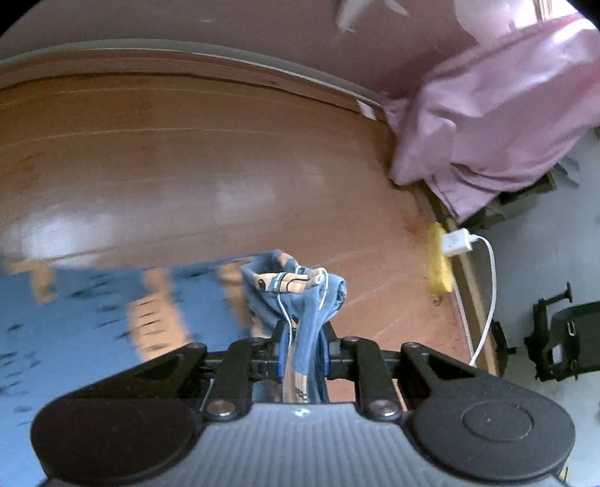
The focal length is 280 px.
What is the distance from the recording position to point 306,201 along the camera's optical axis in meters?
0.352

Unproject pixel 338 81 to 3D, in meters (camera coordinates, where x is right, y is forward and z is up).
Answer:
(0.073, 0.503, 0.384)

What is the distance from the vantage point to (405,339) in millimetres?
407

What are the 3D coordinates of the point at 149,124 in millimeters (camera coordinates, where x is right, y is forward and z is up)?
(-164, 240, 146)

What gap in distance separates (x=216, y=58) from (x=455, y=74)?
0.477m

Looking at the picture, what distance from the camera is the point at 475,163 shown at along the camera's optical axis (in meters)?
0.557

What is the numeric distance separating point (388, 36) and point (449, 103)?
183mm

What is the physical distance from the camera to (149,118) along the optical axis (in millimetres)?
240

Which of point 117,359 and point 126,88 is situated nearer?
point 117,359

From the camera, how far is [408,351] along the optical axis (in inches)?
3.43

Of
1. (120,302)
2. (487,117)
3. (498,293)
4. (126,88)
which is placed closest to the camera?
(120,302)

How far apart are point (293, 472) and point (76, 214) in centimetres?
24.9

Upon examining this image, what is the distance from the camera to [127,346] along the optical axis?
181mm

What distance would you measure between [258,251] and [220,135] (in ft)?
0.479

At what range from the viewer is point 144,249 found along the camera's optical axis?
21.4cm

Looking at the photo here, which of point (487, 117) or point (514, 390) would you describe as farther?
point (487, 117)

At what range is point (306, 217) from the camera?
1.127 feet
